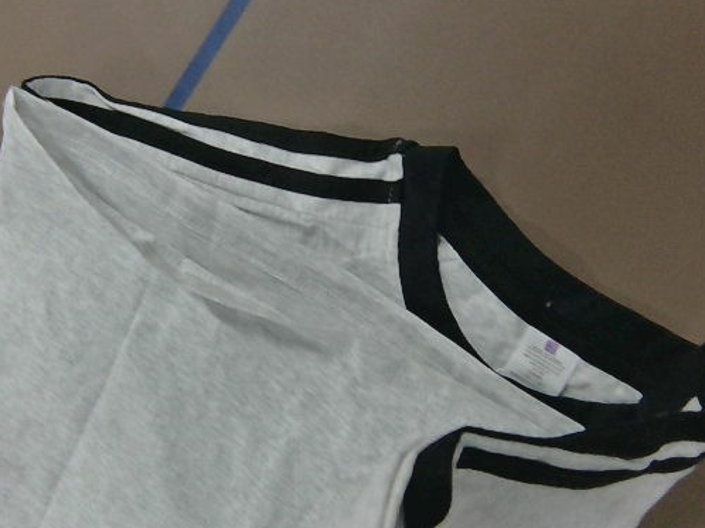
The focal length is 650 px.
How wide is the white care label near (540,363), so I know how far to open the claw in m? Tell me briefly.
0.026 meters wide.
